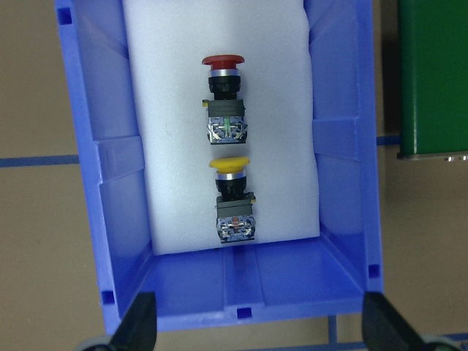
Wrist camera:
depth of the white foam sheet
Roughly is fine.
32 cm
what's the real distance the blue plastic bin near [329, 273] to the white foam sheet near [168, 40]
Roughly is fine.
25 cm
